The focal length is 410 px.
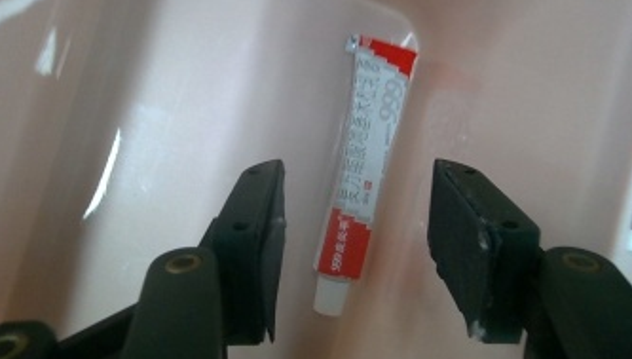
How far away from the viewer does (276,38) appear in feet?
0.625

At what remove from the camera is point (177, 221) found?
18.6 centimetres

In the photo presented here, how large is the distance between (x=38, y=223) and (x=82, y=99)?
54mm

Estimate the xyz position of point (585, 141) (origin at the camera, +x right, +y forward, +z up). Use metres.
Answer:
(0.069, 0.104, 0.010)

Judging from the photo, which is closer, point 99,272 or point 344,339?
point 99,272

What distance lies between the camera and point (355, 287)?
20.1cm

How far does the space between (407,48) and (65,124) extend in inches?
6.19

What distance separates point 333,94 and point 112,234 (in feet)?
0.387

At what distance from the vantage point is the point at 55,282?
175 millimetres

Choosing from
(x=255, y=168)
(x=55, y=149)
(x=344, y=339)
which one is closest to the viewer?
(x=255, y=168)

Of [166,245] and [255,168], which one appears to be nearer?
[255,168]

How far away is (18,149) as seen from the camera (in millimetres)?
167

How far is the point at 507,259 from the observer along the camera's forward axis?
0.072 m

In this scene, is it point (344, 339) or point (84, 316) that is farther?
point (344, 339)

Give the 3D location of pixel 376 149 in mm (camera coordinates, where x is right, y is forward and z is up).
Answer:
(29, 195, 14)

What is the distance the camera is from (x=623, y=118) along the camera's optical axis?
95 mm

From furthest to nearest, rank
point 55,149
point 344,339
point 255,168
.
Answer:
point 344,339
point 55,149
point 255,168

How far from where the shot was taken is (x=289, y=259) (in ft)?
0.652

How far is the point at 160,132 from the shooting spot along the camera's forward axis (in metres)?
0.181

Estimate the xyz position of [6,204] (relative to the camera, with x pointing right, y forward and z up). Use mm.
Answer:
(-126, 168, -10)

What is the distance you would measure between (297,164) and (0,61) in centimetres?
12.8

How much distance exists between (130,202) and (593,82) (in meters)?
0.174

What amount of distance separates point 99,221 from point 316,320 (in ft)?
0.359
